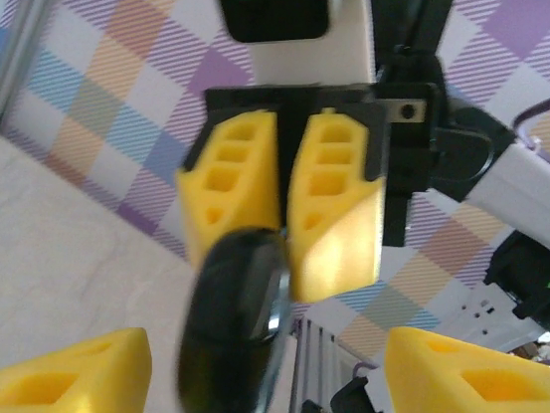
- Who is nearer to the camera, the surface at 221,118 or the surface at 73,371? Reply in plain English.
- The surface at 73,371 is closer to the camera.
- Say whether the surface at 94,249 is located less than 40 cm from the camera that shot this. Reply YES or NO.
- NO
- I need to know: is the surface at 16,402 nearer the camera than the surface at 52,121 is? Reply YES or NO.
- YES
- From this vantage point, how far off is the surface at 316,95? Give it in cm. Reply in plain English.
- Somewhere near 15.0 cm.
